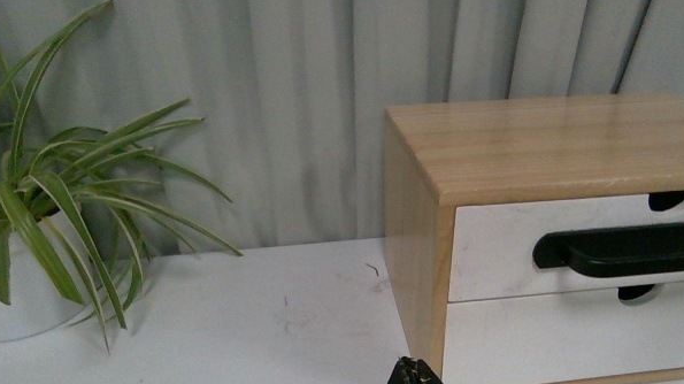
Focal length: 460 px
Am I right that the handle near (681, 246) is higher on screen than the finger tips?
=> yes
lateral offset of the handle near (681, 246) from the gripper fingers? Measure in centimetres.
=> right 21.4
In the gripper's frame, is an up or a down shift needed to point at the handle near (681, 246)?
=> down
